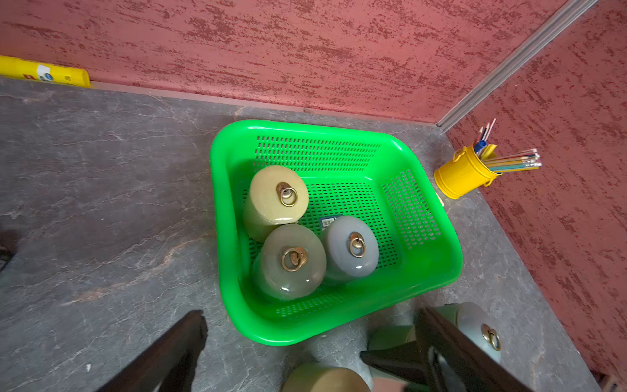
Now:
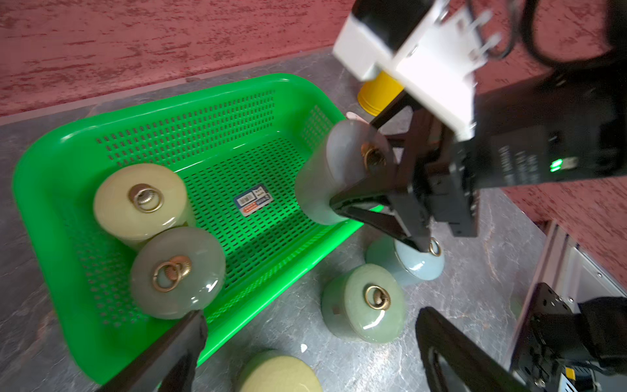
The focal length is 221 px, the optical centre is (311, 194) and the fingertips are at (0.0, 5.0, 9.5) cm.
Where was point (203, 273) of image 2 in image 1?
[312, 269]
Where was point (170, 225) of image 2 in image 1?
[293, 221]
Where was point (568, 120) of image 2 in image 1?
out of view
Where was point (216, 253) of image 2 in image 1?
[322, 257]
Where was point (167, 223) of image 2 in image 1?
[292, 218]
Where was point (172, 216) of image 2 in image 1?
[297, 215]
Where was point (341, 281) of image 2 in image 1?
[390, 331]
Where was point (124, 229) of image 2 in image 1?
[266, 211]
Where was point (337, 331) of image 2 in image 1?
[378, 376]
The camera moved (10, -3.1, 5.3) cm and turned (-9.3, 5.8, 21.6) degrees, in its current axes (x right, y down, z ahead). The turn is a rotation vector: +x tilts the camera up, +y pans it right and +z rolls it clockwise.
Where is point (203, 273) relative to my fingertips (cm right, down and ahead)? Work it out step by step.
In image 1: (312, 269)
Lens distortion: small
Corrected for the turn = (312, 269) rotated by (9.3, -5.8, -21.6) degrees = (310, 230)
Disparity in x = 310 - 203 = 107 px
Pixels from centre = 310 - 311 = -1 px
Depth = (focal length * move right - pixels from centre * move ahead) / disparity = (221 * 10 - (-1) * 5.3) / 107 = (2210 - (-5.3)) / 107 = 2215.3 / 107 = 20.7 cm
Right of the camera ≈ -10.1 cm
Down from the camera ≈ 7.0 cm
From the fingertips = (right, down, depth) - fingertips = (-10.1, 7.0, 20.7) - (0.0, 5.0, 9.5) = (-10.1, 2.0, 11.2) cm
Between the fingers? no
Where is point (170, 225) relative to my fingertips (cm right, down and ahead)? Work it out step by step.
In image 1: (293, 221)
Lens distortion: small
Corrected for the turn = (293, 221) rotated by (9.3, -5.8, -21.6) degrees = (276, 195)
Disparity in x = 276 - 170 = 106 px
Pixels from centre = 276 - 311 = -35 px
Depth = (focal length * move right - pixels from centre * move ahead) / disparity = (221 * 10 - (-35) * 5.3) / 106 = (2210 - (-185.5)) / 106 = 2395.5 / 106 = 22.6 cm
Right of the camera ≈ -14.5 cm
Down from the camera ≈ 3.0 cm
From the fingertips = (right, down, depth) - fingertips = (-14.5, 3.0, 22.6) - (0.0, 5.0, 9.5) = (-14.5, -2.0, 13.1) cm
Between the fingers? no
